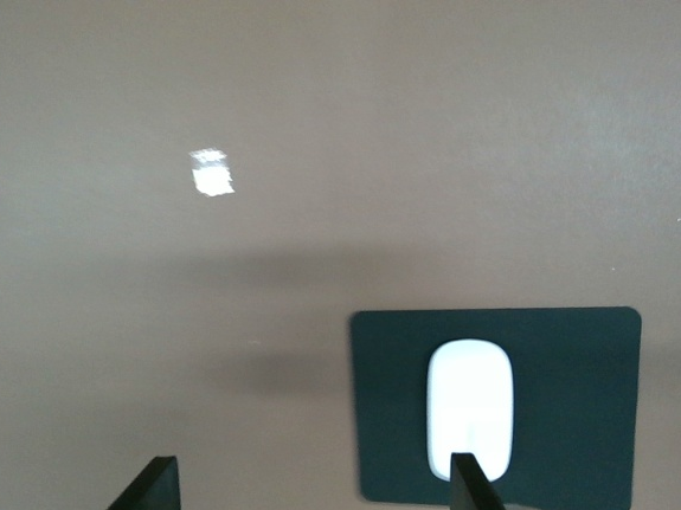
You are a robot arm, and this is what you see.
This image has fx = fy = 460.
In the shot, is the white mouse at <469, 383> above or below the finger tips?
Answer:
above
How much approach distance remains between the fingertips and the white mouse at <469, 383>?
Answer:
17.1 centimeters
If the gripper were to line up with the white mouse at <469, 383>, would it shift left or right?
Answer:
right
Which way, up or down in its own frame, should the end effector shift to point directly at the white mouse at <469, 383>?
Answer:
down
